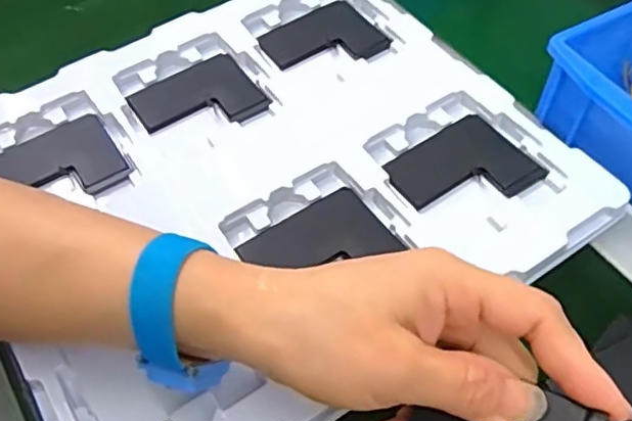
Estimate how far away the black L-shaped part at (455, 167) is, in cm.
38.0
